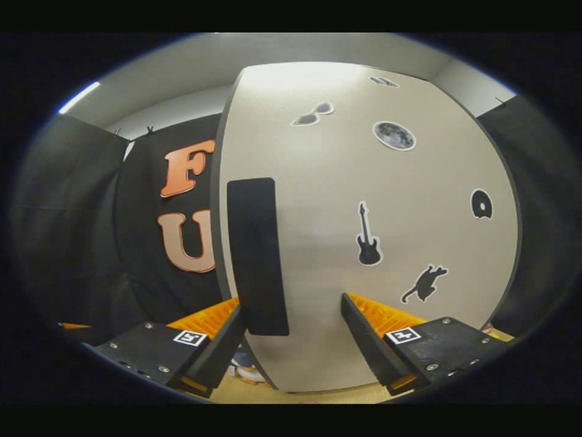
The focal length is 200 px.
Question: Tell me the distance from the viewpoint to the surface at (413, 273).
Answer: 0.171 meters

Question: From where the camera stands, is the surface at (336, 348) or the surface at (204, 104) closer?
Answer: the surface at (336, 348)

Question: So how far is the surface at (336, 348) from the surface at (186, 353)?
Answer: 0.172 meters

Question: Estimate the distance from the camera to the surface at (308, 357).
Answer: 0.165 meters

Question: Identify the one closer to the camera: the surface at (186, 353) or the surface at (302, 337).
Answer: the surface at (186, 353)

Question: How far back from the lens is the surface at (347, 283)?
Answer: 0.174 meters

